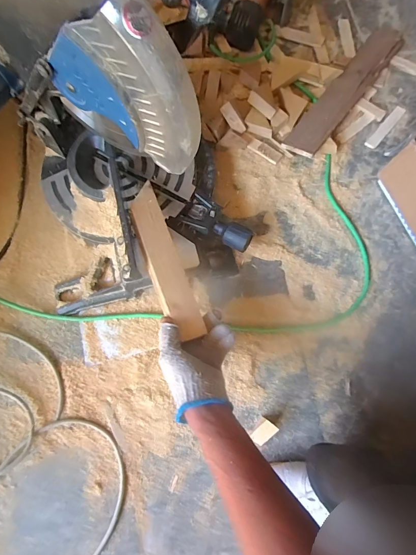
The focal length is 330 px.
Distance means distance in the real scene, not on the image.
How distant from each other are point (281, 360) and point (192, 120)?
1.286 feet

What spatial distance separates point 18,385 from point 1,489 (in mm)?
148

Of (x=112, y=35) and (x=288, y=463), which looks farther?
(x=288, y=463)

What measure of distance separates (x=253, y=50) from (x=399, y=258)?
1.752 feet

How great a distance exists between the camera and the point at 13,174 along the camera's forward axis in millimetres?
635

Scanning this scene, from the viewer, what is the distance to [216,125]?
2.129 feet

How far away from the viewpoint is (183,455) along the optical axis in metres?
0.51

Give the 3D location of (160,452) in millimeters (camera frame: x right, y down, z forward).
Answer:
(-75, 274, 513)

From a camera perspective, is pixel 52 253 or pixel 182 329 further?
pixel 52 253

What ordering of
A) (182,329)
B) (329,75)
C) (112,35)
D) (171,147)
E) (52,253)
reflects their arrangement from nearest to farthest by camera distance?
(112,35)
(171,147)
(182,329)
(52,253)
(329,75)

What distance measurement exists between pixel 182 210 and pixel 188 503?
457mm

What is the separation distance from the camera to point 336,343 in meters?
0.56

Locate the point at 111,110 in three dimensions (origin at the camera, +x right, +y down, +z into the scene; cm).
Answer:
(-10.9, -18.8, 37.5)

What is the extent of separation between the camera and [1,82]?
1.463ft

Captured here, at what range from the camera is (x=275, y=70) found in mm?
719

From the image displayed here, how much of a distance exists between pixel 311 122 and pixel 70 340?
1.952 feet

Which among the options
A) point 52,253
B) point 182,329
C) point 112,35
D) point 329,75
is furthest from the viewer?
point 329,75

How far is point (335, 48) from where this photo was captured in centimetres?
72.9

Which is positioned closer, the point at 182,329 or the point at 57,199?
the point at 182,329

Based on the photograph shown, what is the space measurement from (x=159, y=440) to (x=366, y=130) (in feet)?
2.33

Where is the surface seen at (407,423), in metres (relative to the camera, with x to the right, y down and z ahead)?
(0.319, 0.234, 0.529)

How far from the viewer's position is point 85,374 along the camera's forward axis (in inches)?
21.23

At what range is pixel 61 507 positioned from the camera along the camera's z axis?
1.609 feet
